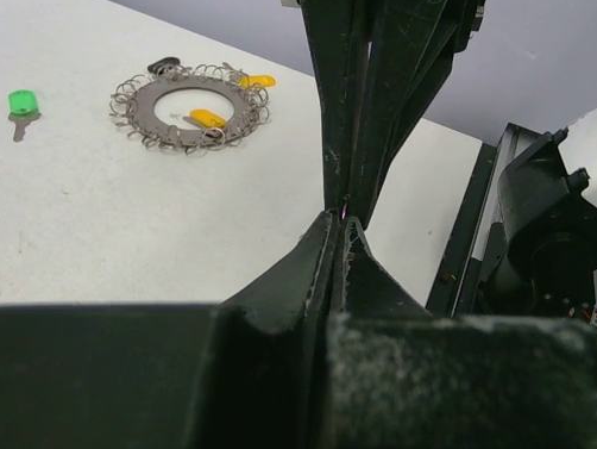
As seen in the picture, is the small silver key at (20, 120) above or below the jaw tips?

above

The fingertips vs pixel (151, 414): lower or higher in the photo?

higher

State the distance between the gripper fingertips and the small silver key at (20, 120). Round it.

45 centimetres

